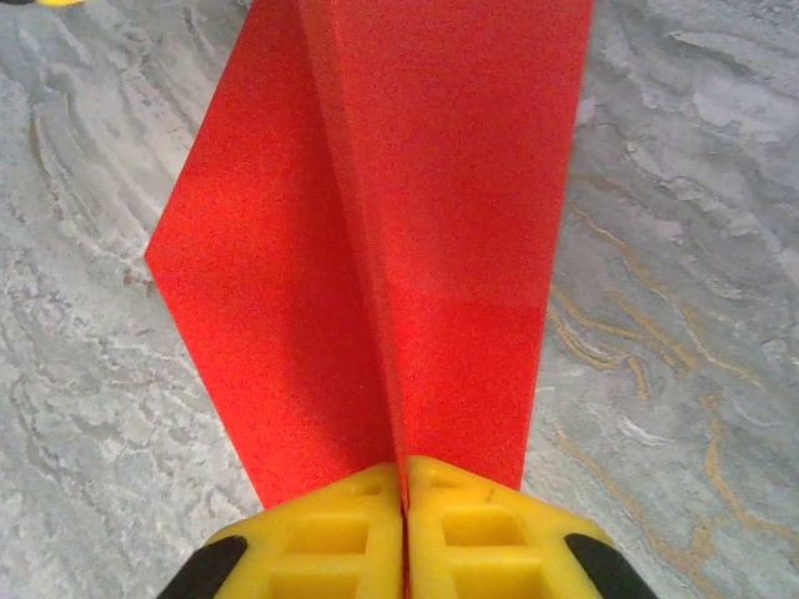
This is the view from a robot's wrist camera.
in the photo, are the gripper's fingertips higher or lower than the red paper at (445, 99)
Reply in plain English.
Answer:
In the photo, the gripper's fingertips appear lower than the red paper at (445, 99).
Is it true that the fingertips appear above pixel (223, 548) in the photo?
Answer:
Yes.
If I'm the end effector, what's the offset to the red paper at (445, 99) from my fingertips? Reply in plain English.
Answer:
0.4 in to the right, 2.6 in up and 2.4 in forward from the fingertips.
